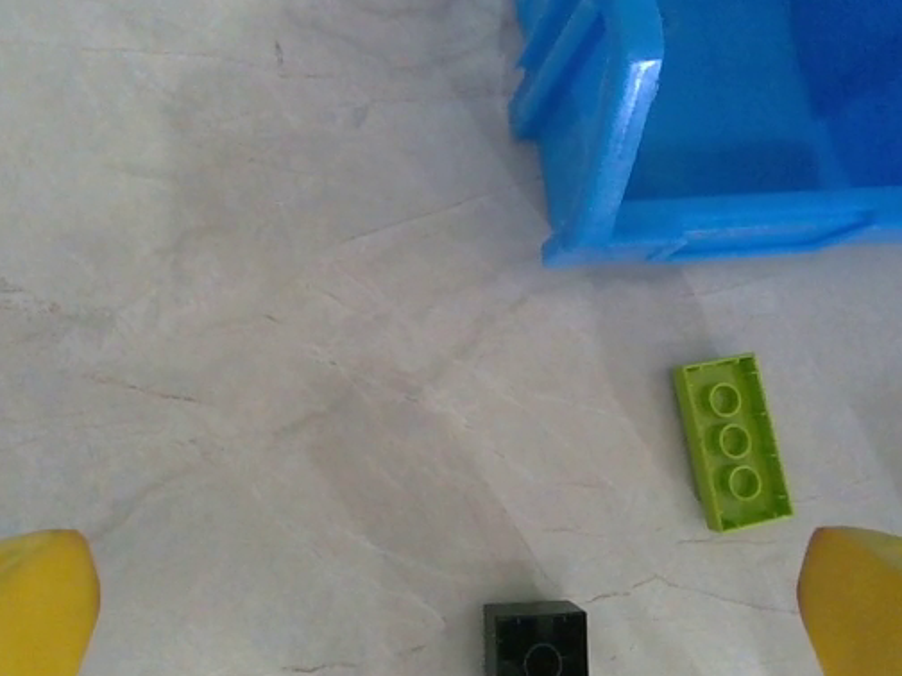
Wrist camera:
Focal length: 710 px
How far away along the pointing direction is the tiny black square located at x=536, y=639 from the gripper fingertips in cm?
9.2

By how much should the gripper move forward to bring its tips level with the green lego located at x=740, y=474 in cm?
14.6

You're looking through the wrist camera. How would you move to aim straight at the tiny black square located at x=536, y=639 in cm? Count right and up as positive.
(+3.1, -13.1)

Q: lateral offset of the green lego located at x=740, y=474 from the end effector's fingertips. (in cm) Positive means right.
+11.5

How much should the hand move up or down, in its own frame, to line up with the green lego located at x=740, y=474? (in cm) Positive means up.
-10.6

